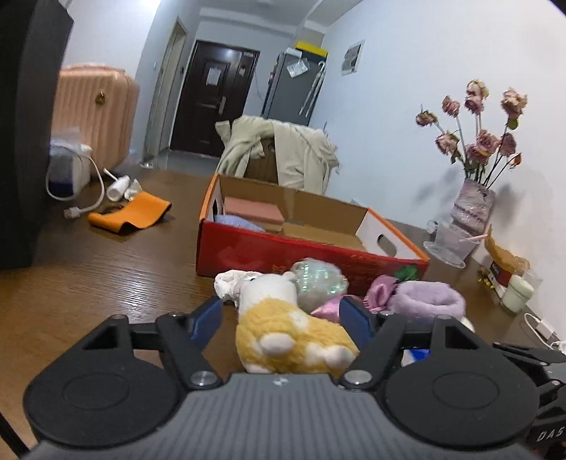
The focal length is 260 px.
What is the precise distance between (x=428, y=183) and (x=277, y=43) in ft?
13.945

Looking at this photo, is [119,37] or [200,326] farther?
[119,37]

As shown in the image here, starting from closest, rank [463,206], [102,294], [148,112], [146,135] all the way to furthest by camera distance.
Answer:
[102,294] < [463,206] < [148,112] < [146,135]

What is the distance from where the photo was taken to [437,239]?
0.643 meters

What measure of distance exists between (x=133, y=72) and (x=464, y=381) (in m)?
2.949

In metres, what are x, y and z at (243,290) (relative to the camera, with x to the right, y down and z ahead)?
(-0.036, 0.051, 0.243)

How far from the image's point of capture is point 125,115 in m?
0.459

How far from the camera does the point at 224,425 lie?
0.142ft

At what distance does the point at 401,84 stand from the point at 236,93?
11.849ft

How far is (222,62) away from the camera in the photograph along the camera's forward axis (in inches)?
150.40

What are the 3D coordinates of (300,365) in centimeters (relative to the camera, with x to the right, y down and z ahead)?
(1.4, 9.9, 18.5)

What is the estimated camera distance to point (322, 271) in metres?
0.275

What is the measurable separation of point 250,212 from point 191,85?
15.121 ft

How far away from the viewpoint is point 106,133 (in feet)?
1.380

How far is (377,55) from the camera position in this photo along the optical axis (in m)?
1.543

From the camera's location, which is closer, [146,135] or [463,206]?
[463,206]

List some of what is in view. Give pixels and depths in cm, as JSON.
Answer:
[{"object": "pink block", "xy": [255, 212], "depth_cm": 43.9}, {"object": "yellow plush toy", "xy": [293, 336], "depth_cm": 18.5}, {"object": "red box", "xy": [283, 253], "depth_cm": 29.9}, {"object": "table", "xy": [88, 269], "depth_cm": 24.0}]

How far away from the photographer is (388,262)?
33.1cm
